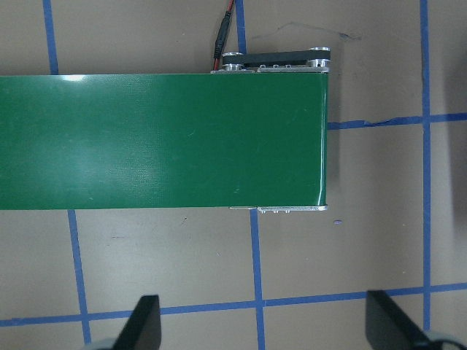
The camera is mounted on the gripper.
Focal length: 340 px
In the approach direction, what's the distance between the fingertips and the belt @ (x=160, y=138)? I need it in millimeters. It's 224 millimeters.
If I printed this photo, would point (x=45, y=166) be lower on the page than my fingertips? No.
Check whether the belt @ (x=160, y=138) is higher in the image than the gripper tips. Yes.
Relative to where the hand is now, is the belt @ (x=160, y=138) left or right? Left, no doubt.
